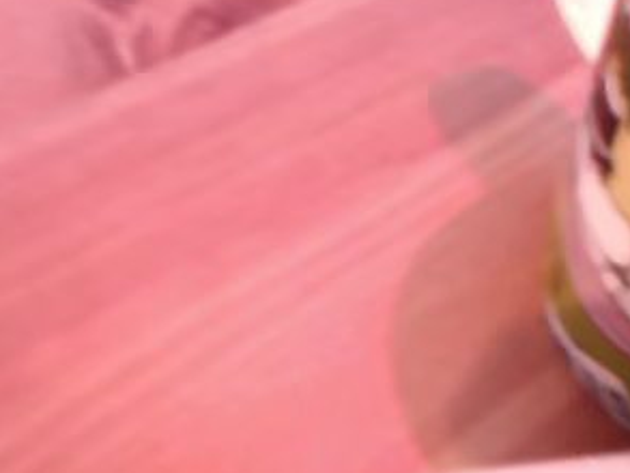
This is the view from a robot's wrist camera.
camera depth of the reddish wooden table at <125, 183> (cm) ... 17.7
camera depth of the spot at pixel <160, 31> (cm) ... 20.0
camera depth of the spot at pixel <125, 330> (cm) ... 15.9
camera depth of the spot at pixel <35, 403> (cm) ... 15.0
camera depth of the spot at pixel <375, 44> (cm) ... 20.4
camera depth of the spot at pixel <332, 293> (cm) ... 16.6
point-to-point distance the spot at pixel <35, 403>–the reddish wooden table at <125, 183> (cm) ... 4.4
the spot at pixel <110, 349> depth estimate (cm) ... 15.7
